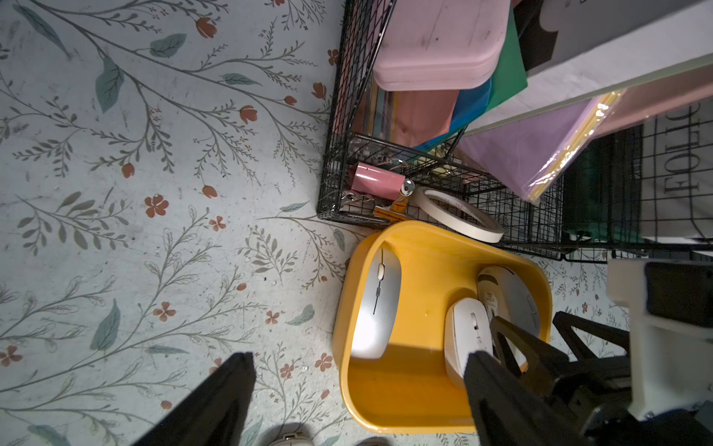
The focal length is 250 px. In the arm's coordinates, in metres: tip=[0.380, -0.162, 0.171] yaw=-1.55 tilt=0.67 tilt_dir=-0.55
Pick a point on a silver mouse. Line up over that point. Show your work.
Silver mouse: at (382, 290)
Going straight down, the gripper lands at: (290, 291)
Gap right in the image ≈ 0.081 m
Gap up in the image ≈ 0.001 m
Image right, in the arm's axes = (cos(yaw), sin(yaw)) = (cos(-1.55), sin(-1.55)) = (0.021, -1.000)
Image up, in the arm's axes = (-sin(yaw), cos(yaw)) = (1.000, 0.021)
Move = gap right × image right + gap up × image up = 0.081 × (0.021, -1.000) + 0.001 × (1.000, 0.021) = (0.003, -0.081) m
Goal = tip + move = (0.380, -0.162) + (0.003, -0.081) = (0.383, -0.243) m
Distance to move = √(0.003² + (-0.081)²) = 0.081 m
Lined up before the move (within 0.02 m)? 0.081 ≥ 0.02, so no
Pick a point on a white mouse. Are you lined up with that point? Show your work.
White mouse: at (466, 336)
Going straight down, the gripper lands at: (290, 291)
Gap right in the image ≈ 0.191 m
Gap up in the image ≈ -0.056 m
Image right, in the arm's axes = (cos(yaw), sin(yaw)) = (cos(-1.55), sin(-1.55)) = (0.021, -1.000)
Image up, in the arm's axes = (-sin(yaw), cos(yaw)) = (1.000, 0.021)
Move = gap right × image right + gap up × image up = 0.191 × (0.021, -1.000) + (-0.056) × (1.000, 0.021) = (-0.052, -0.192) m
Goal = tip + move = (0.380, -0.162) + (-0.052, -0.192) = (0.328, -0.354) m
Distance to move = √((-0.052)² + (-0.192)²) = 0.199 m
Lined up (within 0.02 m)? 0.199 ≥ 0.02, so no
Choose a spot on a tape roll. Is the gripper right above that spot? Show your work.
Tape roll: at (486, 233)
Going straight down, the gripper lands at: (290, 291)
Gap right in the image ≈ 0.154 m
Gap up in the image ≈ 0.051 m
Image right, in the arm's axes = (cos(yaw), sin(yaw)) = (cos(-1.55), sin(-1.55)) = (0.021, -1.000)
Image up, in the arm's axes = (-sin(yaw), cos(yaw)) = (1.000, 0.021)
Move = gap right × image right + gap up × image up = 0.154 × (0.021, -1.000) + 0.051 × (1.000, 0.021) = (0.054, -0.153) m
Goal = tip + move = (0.380, -0.162) + (0.054, -0.153) = (0.434, -0.315) m
Distance to move = √(0.054² + (-0.153)²) = 0.162 m
Lined up (within 0.02 m)? 0.162 ≥ 0.02, so no
